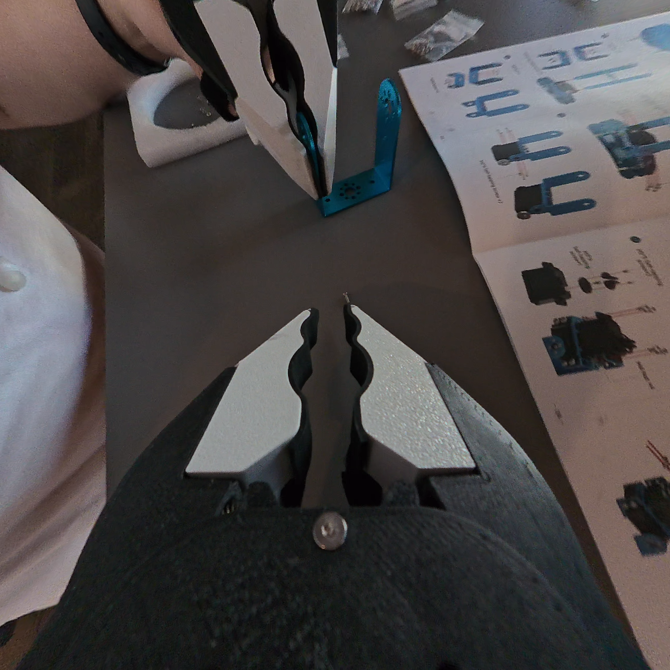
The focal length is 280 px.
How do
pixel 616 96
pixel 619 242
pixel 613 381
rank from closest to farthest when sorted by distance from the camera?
1. pixel 613 381
2. pixel 619 242
3. pixel 616 96

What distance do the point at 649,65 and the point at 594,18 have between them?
8.3 centimetres

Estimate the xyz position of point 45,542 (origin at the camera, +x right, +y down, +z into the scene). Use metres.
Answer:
(-0.192, 0.137, 0.186)

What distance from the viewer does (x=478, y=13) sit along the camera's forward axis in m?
0.28

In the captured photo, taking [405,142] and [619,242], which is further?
[405,142]

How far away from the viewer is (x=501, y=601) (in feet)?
0.14

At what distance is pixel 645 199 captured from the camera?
17.9cm

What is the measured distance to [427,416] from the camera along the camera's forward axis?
0.08 meters

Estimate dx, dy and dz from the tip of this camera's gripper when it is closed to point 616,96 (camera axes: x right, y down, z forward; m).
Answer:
(0.211, -0.164, 0.056)

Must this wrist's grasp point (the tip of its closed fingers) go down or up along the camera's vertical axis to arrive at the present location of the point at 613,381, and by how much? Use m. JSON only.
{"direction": "down", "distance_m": 0.038}

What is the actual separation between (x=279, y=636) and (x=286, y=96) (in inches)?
12.79

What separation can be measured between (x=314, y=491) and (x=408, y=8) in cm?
44.2

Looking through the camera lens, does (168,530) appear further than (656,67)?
No

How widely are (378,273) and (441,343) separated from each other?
6.1cm

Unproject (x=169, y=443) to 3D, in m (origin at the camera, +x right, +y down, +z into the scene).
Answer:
(-0.041, 0.027, 0.070)

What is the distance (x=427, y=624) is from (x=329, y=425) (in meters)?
0.12

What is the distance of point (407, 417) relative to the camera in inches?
3.02

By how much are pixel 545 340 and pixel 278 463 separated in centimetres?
16.7

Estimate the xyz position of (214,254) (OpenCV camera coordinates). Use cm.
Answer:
(-8.8, -5.9, 20.6)

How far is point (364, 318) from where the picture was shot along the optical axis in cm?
12.2

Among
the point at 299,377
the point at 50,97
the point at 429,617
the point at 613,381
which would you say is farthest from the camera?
the point at 50,97

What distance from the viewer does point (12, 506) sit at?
161 mm

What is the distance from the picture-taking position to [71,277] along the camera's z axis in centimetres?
20.2

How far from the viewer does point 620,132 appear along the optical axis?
191 millimetres

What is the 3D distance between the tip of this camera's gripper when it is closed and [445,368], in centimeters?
7.4

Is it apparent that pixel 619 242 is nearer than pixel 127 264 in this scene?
Yes

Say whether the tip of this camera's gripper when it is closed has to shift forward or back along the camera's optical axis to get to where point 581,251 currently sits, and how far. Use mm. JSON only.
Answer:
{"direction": "forward", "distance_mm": 24}
